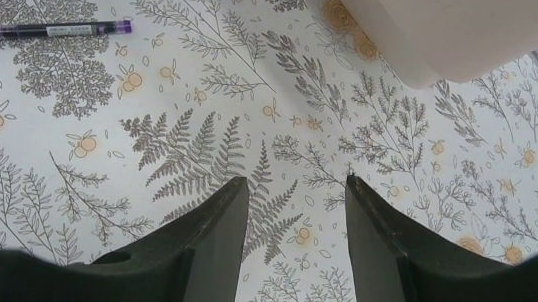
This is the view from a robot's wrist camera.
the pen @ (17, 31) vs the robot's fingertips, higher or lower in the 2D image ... Higher.
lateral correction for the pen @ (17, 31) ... Left.
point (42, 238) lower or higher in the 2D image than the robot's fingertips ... Lower.
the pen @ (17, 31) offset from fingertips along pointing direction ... 6.1 in.
